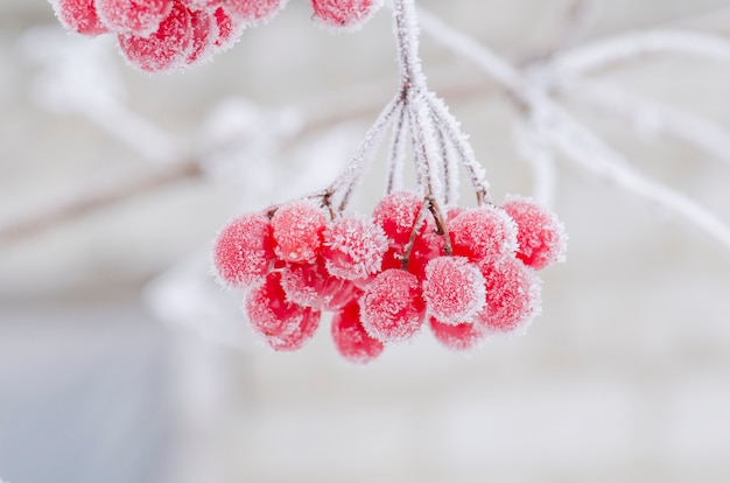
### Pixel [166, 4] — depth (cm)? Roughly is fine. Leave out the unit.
17

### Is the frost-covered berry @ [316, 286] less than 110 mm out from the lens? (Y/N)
N.

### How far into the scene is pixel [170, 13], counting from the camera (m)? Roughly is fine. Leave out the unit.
0.18

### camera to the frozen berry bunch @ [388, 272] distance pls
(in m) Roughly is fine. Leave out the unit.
0.19

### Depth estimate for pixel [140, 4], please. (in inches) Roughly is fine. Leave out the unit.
7

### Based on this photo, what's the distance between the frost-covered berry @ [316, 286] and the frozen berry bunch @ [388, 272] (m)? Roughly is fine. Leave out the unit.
0.01

